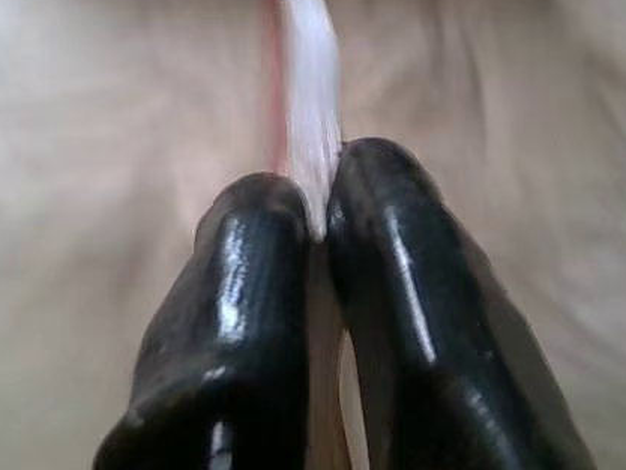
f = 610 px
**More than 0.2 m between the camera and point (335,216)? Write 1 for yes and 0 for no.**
0

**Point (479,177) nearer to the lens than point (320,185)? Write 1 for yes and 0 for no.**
0

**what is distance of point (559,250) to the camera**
0.425 m

